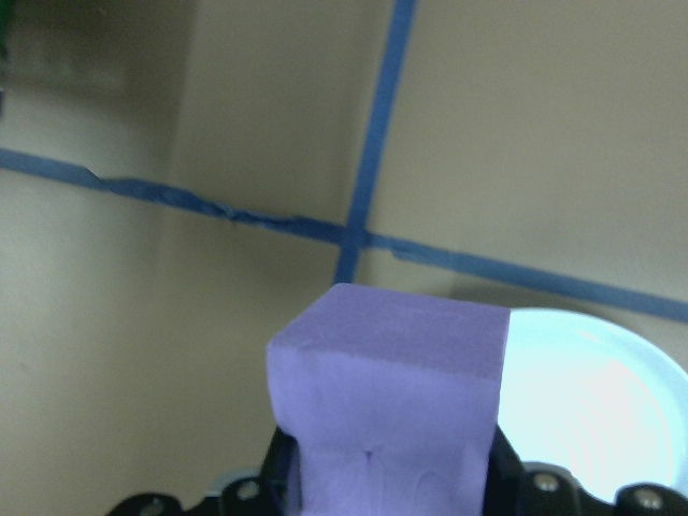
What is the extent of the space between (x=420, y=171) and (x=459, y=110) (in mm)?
34

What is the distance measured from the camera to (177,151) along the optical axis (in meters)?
0.25

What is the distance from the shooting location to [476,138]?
0.23m

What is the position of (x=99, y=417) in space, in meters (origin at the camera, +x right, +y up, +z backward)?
(-0.138, -0.089, -0.274)

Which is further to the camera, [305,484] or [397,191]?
[397,191]

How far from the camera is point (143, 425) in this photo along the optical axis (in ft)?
0.89

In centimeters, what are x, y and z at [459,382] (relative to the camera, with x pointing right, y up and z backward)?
(2.7, -3.0, -11.9)

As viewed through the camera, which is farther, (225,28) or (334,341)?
(225,28)

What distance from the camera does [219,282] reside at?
0.26m

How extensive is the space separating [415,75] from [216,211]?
0.387 feet

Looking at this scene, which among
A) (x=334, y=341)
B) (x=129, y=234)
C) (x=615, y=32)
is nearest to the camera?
(x=334, y=341)

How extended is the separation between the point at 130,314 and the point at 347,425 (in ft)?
0.57

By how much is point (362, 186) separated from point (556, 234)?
9.7 cm

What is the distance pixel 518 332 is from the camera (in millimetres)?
244

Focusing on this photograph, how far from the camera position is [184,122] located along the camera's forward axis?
24.8 centimetres

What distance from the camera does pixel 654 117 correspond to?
22.8 cm

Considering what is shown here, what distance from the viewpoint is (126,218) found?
0.842 ft

